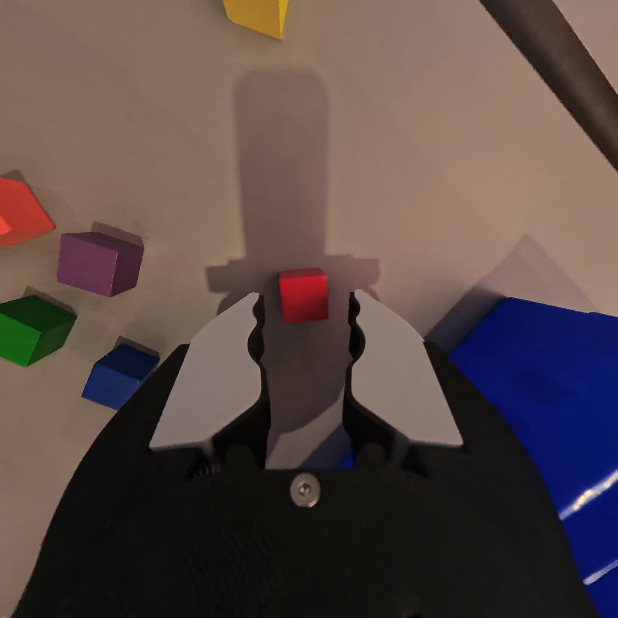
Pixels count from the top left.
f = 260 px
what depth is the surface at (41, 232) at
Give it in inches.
5.4 in

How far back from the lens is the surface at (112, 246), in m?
0.128 m

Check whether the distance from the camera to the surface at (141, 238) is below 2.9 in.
no

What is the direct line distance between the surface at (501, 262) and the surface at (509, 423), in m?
0.101 m

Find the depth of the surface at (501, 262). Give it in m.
0.169 m

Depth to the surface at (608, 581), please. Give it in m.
0.190 m

